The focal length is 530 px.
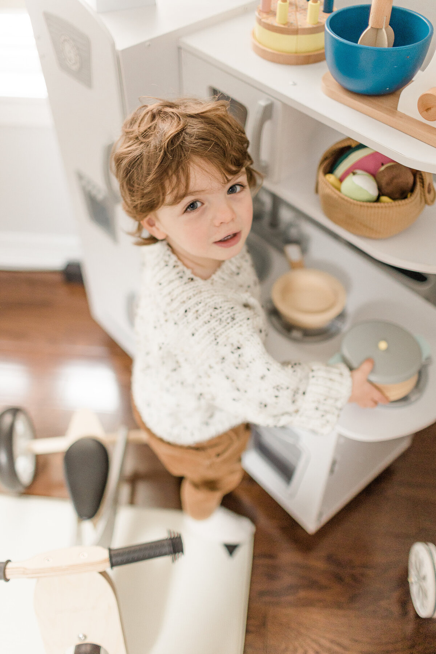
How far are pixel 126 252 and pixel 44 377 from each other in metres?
0.62

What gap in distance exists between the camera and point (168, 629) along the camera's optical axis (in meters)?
1.28

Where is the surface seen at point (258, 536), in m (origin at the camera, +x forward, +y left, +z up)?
(1.43, -0.11, -0.56)

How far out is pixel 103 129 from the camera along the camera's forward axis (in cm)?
117

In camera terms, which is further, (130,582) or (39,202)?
(39,202)

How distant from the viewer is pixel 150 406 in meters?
1.13

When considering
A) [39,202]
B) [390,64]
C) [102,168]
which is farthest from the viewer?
[39,202]

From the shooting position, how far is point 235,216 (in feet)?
2.74

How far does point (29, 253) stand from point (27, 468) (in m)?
0.94

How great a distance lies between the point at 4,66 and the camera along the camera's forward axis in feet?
5.37

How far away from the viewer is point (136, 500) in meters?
1.50

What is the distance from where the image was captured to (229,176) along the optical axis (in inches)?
32.3

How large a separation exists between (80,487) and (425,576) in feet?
2.61

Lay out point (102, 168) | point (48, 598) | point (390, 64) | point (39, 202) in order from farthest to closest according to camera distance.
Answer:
point (39, 202)
point (102, 168)
point (48, 598)
point (390, 64)

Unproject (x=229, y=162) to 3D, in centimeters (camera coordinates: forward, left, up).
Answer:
(81, -2, 25)

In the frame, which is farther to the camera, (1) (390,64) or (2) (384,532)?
(2) (384,532)

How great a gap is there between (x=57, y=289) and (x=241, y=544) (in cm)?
119

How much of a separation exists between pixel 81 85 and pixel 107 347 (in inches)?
37.2

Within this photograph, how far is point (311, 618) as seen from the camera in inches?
50.9

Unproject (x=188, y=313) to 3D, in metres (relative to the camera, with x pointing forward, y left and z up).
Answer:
(0.87, 0.05, 0.02)

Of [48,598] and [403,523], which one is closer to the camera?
[48,598]

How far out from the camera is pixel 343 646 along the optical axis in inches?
49.2

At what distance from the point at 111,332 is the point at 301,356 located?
908mm
